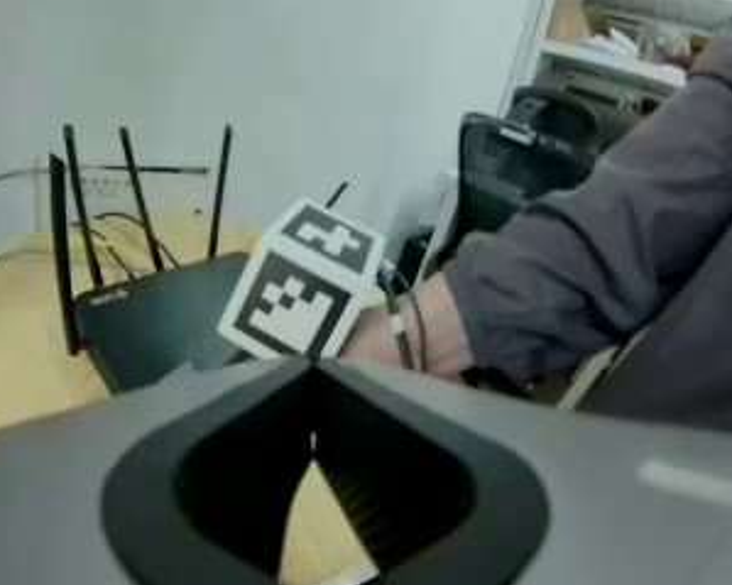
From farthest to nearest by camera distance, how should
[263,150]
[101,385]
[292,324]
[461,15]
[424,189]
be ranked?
[424,189]
[461,15]
[263,150]
[101,385]
[292,324]

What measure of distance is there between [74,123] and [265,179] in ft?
1.277

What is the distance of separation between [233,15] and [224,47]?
0.058 m

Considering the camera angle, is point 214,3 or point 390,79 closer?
point 214,3

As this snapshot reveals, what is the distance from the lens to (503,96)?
150.2 cm

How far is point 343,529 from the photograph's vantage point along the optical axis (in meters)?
0.311

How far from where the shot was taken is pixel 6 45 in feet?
0.927

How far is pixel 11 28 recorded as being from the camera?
0.273 m

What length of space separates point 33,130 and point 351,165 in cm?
67.9

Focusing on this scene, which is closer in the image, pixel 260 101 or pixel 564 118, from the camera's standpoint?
pixel 260 101

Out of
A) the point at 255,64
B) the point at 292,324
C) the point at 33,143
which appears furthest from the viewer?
the point at 255,64

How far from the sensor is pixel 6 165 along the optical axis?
0.383 metres

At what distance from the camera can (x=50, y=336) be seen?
12.68 inches

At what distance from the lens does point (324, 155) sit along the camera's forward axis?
79.1 centimetres

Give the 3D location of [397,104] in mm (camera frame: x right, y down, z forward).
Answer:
(92, -467, 850)

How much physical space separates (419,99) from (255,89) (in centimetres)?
67.0

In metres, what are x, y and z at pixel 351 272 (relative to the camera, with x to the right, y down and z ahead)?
(-0.007, -0.010, 0.189)

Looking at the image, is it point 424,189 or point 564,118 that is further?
point 424,189

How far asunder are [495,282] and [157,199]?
23.48 inches

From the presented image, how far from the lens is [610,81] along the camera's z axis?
1.849 metres

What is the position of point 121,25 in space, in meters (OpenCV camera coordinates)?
(-0.359, -0.379, 0.372)

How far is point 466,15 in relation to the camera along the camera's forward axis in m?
0.984

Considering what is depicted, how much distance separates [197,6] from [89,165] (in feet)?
1.056
